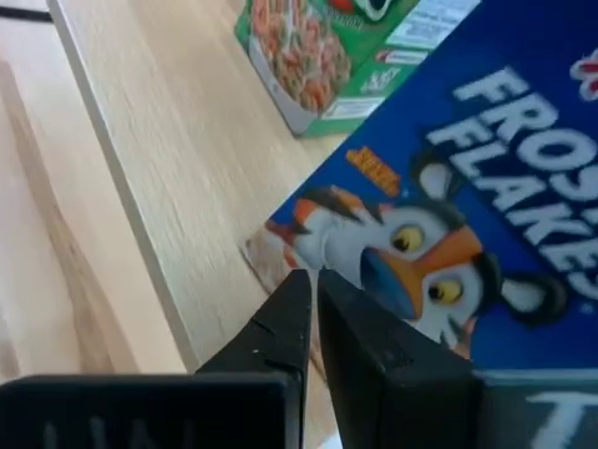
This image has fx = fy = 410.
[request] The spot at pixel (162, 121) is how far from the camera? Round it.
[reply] 15 cm
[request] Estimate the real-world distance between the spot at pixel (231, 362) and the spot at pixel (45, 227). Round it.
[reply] 24 cm
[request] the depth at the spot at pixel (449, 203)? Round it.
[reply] 9 cm
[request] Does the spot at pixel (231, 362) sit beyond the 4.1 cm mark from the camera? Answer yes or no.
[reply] yes
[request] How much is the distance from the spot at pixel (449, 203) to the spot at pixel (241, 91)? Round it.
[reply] 13 cm
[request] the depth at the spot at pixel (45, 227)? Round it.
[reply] 25 cm
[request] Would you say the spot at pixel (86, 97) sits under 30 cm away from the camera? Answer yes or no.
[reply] yes
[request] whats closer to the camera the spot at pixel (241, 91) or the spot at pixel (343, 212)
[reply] the spot at pixel (343, 212)
